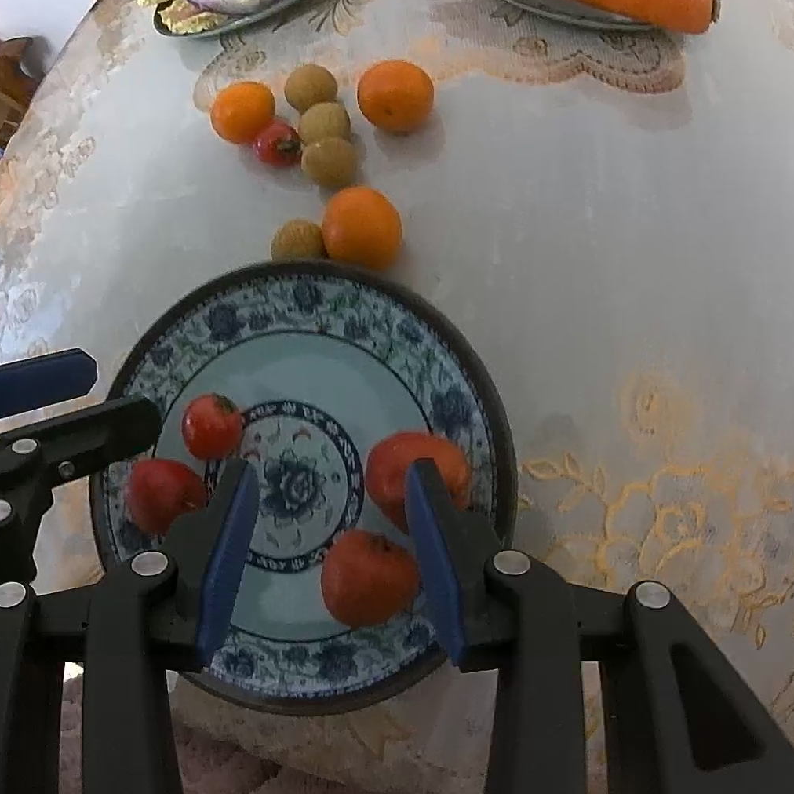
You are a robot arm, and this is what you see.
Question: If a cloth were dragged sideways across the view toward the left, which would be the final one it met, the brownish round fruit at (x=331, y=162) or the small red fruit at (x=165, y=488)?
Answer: The small red fruit

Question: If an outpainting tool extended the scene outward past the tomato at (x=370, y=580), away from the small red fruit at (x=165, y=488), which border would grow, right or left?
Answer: Right

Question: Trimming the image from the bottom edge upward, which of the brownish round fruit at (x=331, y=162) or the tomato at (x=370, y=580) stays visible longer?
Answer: The brownish round fruit

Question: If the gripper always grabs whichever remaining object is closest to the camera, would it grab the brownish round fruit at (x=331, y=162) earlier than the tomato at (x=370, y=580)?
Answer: No

